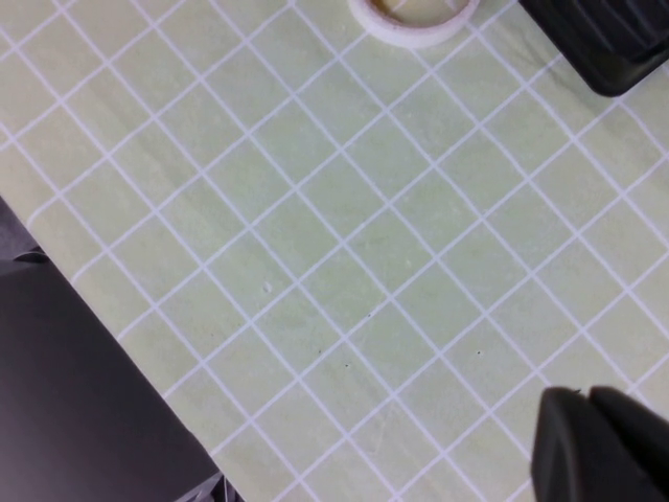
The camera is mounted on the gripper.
[INFO] viewer distance to the point at x=499, y=316: 0.410 m.
[INFO] depth to the point at x=116, y=265: 0.410 m.
[INFO] the point at x=16, y=63 ↔ the point at x=583, y=76 distance: 0.375 m.
[INFO] the point at x=433, y=236 range from camera: 0.414 m.
[INFO] real distance the point at x=433, y=236 to the point at x=145, y=329: 0.195 m.
[INFO] direct distance the point at x=499, y=316–the point at x=116, y=265: 0.249 m.
[INFO] the point at x=16, y=63 distance from viewpoint: 0.421 m.
[INFO] the point at x=145, y=329 distance to camera: 0.407 m.
